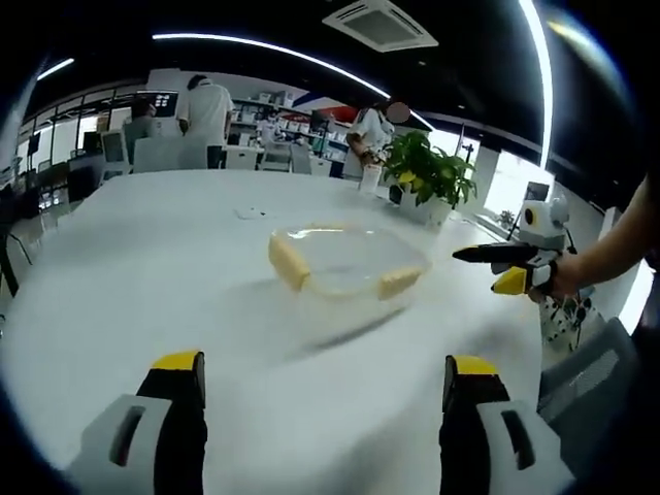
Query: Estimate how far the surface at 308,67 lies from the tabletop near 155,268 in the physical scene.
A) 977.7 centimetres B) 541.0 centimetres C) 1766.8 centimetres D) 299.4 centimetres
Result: B
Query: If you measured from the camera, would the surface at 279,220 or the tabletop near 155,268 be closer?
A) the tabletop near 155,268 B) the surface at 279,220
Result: A
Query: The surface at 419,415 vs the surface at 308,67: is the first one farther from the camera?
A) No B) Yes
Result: A
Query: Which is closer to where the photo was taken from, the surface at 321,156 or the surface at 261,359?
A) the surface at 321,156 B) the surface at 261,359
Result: B
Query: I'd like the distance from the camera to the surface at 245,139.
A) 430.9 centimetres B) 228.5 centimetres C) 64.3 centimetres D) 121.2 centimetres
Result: A
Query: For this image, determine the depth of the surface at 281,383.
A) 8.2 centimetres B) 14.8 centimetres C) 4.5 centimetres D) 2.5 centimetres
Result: B
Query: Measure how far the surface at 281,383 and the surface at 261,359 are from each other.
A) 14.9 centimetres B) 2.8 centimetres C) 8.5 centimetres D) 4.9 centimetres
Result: B
